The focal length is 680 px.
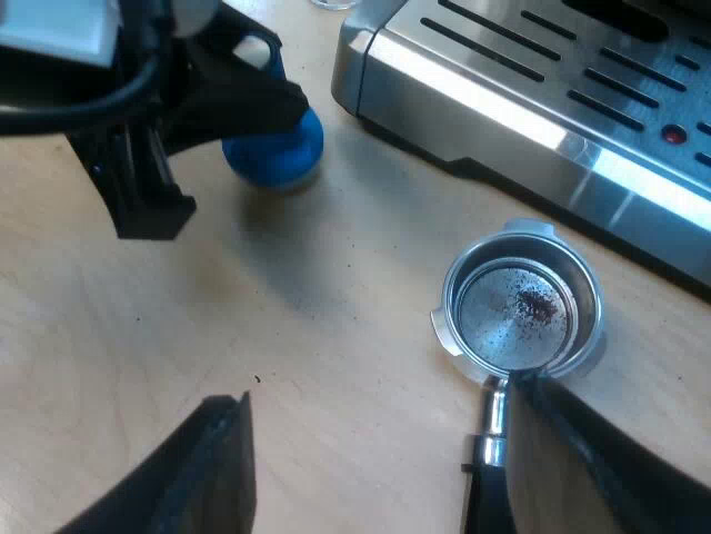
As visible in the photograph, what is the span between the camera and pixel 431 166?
0.36 metres

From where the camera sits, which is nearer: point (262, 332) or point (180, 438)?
point (180, 438)

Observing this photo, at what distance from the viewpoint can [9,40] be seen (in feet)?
0.62

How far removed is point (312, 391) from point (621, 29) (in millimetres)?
226

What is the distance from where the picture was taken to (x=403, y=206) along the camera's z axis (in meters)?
0.35

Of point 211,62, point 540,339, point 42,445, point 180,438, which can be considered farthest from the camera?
point 42,445

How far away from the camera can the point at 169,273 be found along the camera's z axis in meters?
0.33

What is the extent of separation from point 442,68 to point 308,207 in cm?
9.5

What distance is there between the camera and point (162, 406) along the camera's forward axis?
11.99 inches

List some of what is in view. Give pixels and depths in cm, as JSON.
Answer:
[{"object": "metal holder", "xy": [519, 306], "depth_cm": 27.4}]

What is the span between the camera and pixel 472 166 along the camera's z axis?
340 mm

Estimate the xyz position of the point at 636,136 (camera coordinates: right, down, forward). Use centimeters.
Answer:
(11.7, -6.2, 29.7)

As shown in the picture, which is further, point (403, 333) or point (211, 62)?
point (403, 333)

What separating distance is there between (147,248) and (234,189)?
5.4 centimetres

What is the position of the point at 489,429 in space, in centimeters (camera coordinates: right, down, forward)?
(4.8, 5.9, 26.5)

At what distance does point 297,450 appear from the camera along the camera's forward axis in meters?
0.29

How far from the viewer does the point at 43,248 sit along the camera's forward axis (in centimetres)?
34.1

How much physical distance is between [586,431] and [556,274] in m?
0.19
